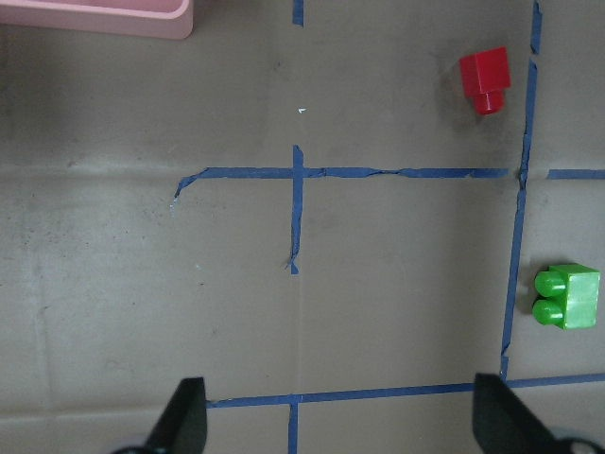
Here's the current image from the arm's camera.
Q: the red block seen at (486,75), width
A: 4.1 centimeters
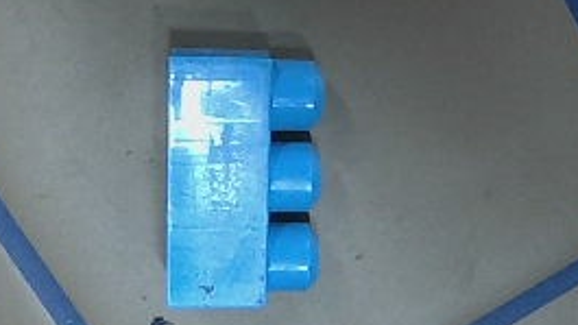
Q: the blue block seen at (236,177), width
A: 5.6 centimeters
